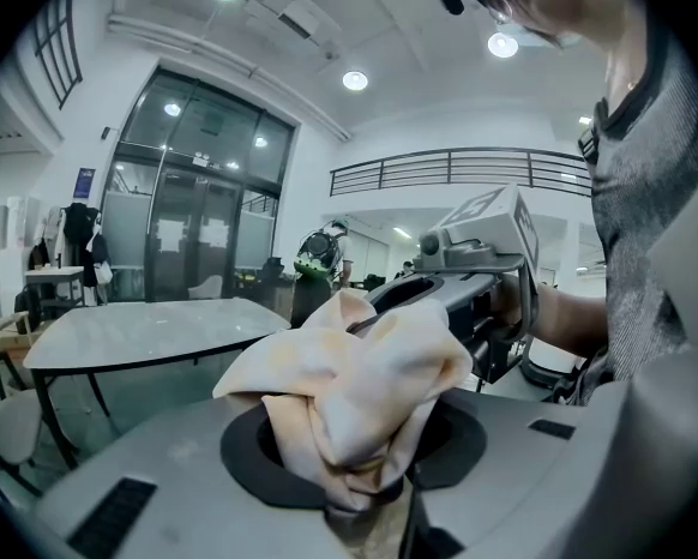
(1) What is the depth value of the spot at (293, 251)? (in m)
Solution: 4.27
(2) Work out how far the spot at (278, 253) is from the camera's viewpoint. (in m)
Solution: 3.99
(3) Quick one: depth of the spot at (239, 134)? (in m)
Solution: 2.95
(4) What's the camera's distance to the spot at (270, 130)? (in m)
Solution: 3.45
